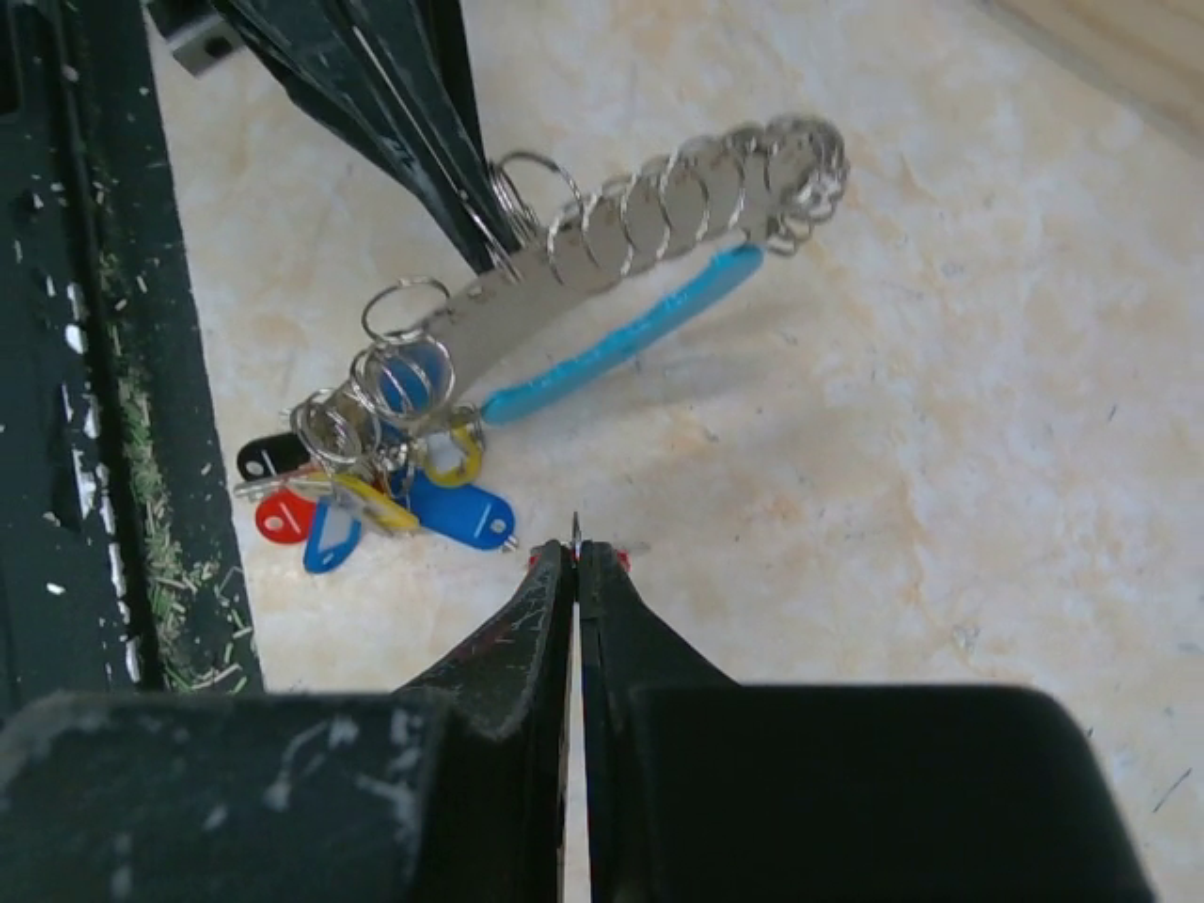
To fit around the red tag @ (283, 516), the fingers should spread 20 mm.
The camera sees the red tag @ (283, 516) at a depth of 274 mm.
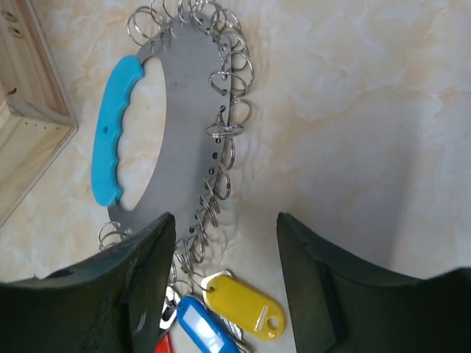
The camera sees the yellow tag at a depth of 161 mm.
